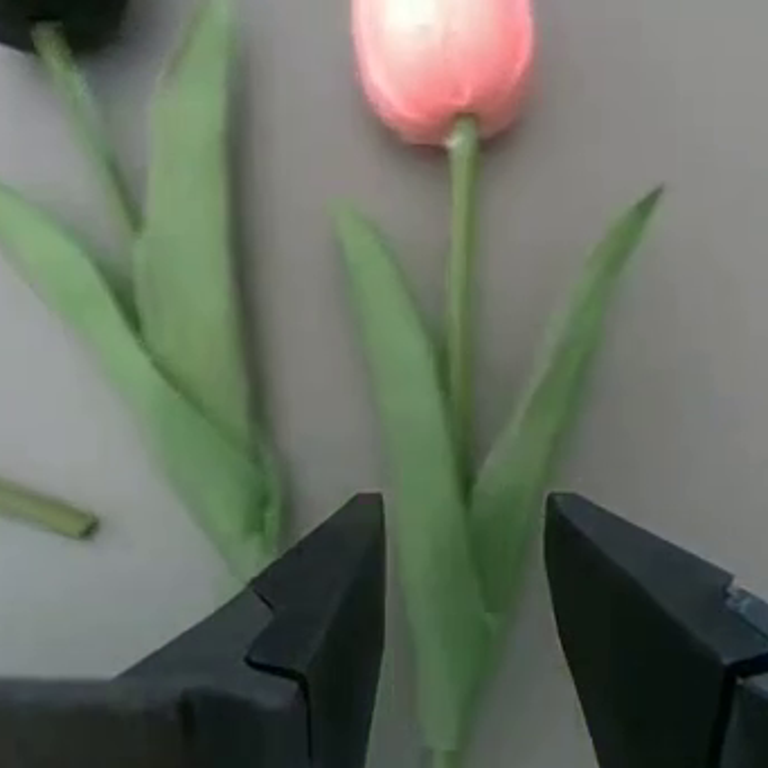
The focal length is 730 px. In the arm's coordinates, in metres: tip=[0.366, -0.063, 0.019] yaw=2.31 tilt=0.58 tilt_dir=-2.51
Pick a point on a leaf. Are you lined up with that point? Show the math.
Leaf: pixel (512, 483)
Where the gripper would land: (453, 544)
Error right in the picture ≈ 0.011 m
Error up in the picture ≈ 0.010 m
Picture right, in the arm's axes = (cos(yaw), sin(yaw)) = (cos(2.31), sin(2.31)) = (-0.674, 0.739)
Picture up, in the arm's axes = (-sin(yaw), cos(yaw)) = (-0.739, -0.674)
Move = error right × picture right + error up × picture up = 0.011 × (-0.674, 0.739) + 0.010 × (-0.739, -0.674) = (-0.015, 0.001) m
Target = tip + move = (0.366, -0.063) + (-0.015, 0.001) = (0.351, -0.062) m
Distance to move = √((-0.015)² + 0.001²) = 0.015 m
Lined up (within 0.02 m)? 0.015 < 0.02, so yes
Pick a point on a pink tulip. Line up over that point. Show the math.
Pink tulip: pixel (442, 48)
Where the gripper would land: (453, 544)
Error right in the picture ≈ -0.004 m
Error up in the picture ≈ 0.078 m
Picture right, in the arm's axes = (cos(yaw), sin(yaw)) = (cos(2.31), sin(2.31)) = (-0.674, 0.739)
Picture up, in the arm's axes = (-sin(yaw), cos(yaw)) = (-0.739, -0.674)
Move = error right × picture right + error up × picture up = -0.004 × (-0.674, 0.739) + 0.078 × (-0.739, -0.674) = (-0.055, -0.056) m
Target = tip + move = (0.366, -0.063) + (-0.055, -0.056) = (0.311, -0.119) m
Distance to move = √((-0.055)² + (-0.056)²) = 0.078 m
Lined up before the move (within 0.02 m)? 0.078 ≥ 0.02, so no
